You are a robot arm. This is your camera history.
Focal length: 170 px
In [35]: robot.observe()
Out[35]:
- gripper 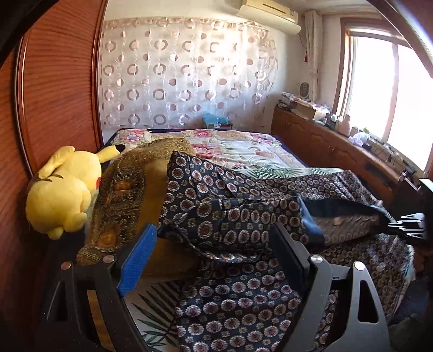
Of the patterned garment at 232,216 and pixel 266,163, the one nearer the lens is the patterned garment at 232,216.
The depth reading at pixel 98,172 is 20.2 inches.
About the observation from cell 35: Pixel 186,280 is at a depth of 6.4 inches.
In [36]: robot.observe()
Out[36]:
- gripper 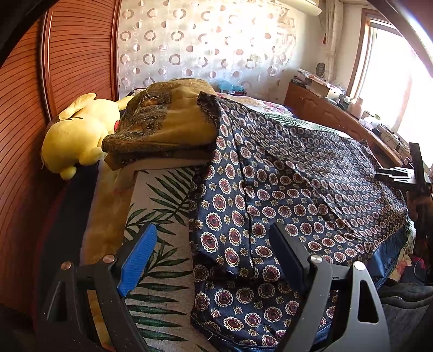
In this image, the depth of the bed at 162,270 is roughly 4.7 inches.
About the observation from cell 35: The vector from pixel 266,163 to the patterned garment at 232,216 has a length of 35.5 inches.
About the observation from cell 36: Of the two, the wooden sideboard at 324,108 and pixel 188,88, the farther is the wooden sideboard at 324,108.
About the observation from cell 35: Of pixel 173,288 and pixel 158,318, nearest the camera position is pixel 158,318.
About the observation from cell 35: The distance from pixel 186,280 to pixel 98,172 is 21.4 inches.
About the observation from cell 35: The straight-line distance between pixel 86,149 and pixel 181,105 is 49.9 inches.
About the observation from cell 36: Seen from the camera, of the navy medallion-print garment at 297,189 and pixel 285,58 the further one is pixel 285,58.
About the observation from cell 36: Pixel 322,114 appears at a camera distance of 54.5 inches.
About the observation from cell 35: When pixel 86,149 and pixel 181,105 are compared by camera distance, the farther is pixel 181,105.
